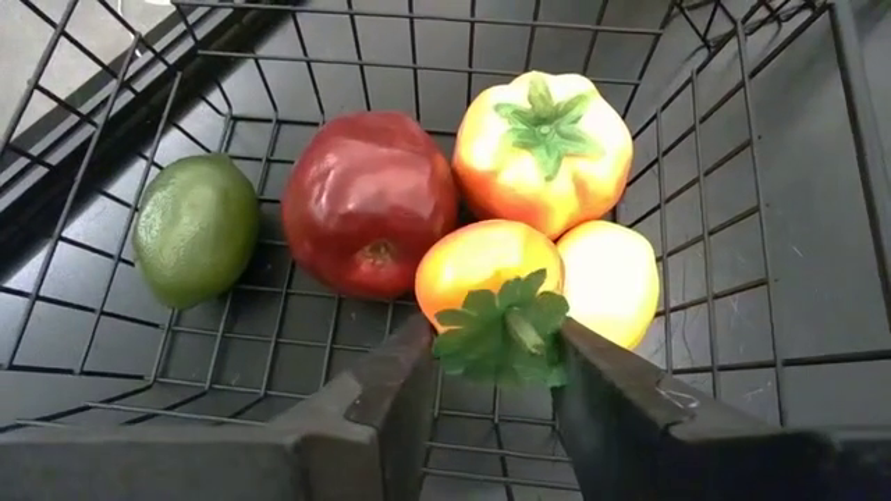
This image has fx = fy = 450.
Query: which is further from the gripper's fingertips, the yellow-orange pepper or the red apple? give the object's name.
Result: the yellow-orange pepper
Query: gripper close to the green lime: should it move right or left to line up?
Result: left
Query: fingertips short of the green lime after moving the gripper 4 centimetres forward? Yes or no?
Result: yes
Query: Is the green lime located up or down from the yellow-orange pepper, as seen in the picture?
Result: down
